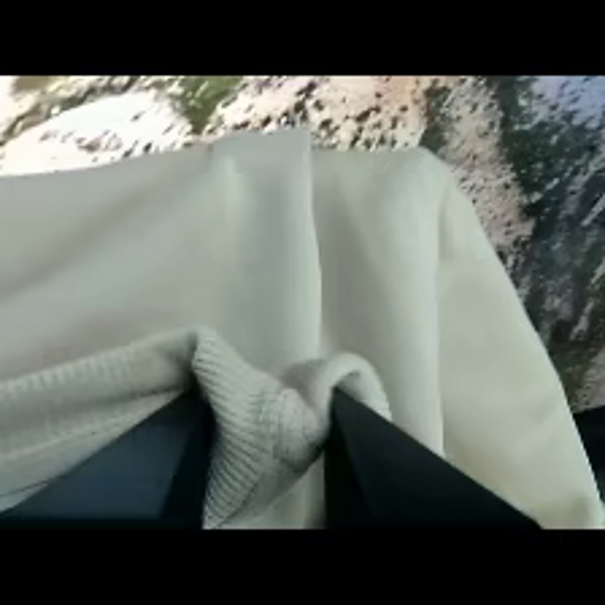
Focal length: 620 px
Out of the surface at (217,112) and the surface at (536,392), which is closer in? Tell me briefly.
The surface at (217,112), I think.

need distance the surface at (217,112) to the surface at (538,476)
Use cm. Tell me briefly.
About 25.3 cm apart.

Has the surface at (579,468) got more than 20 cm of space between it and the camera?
yes

